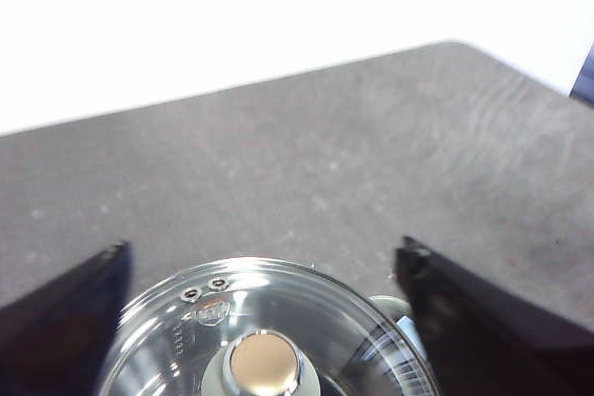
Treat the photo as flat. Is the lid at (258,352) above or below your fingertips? Below.
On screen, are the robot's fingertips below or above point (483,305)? Above.
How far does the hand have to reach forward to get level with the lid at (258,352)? Roughly 4.1 in.
